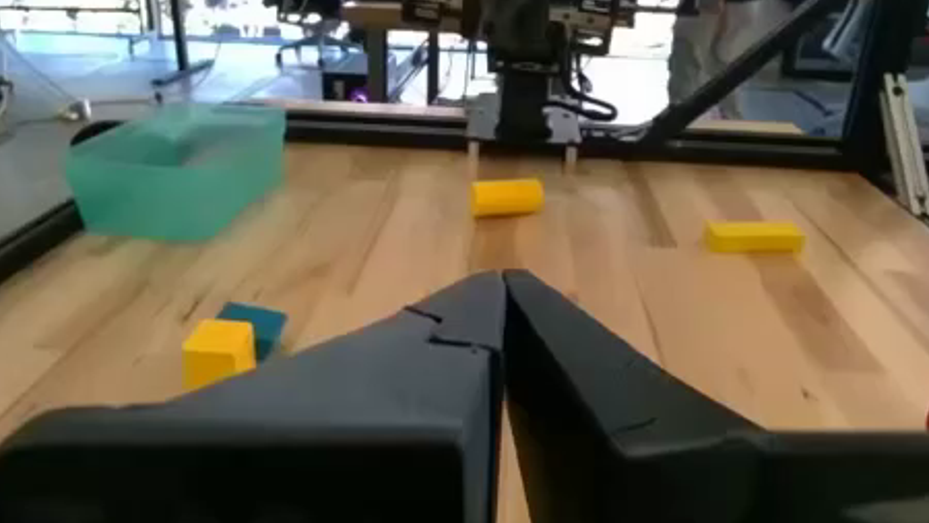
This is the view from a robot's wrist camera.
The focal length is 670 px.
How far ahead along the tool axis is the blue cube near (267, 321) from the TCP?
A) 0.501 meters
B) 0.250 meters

B

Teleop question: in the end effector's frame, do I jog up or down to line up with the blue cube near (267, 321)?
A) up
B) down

B

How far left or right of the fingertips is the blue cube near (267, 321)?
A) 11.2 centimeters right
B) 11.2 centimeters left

B

